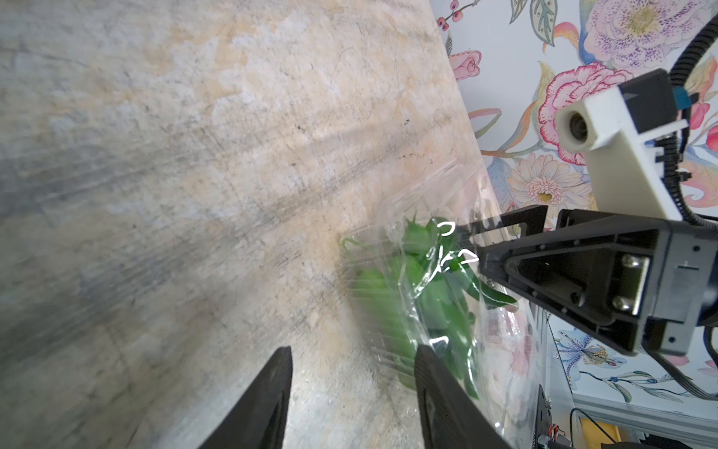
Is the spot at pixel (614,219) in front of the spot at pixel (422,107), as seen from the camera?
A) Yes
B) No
A
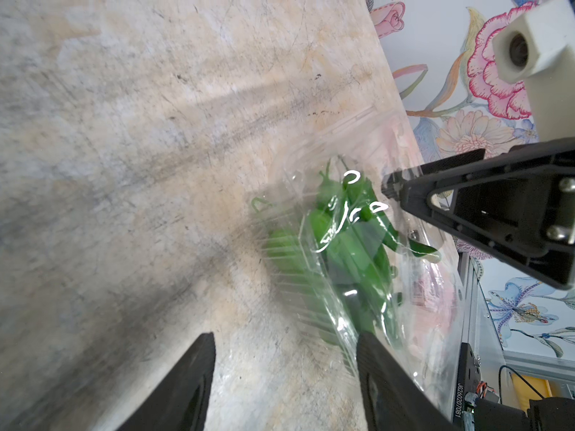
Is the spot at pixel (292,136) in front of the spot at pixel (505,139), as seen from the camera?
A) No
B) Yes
B
